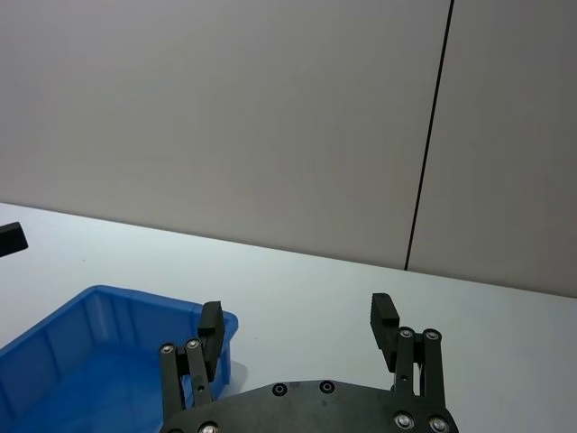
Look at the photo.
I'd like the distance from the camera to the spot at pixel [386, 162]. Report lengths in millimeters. About 512 mm.
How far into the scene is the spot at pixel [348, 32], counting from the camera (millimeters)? About 468 mm.
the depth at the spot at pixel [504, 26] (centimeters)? Around 41.0 cm.
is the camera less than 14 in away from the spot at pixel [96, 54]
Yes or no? no
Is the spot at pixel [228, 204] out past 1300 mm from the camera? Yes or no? no
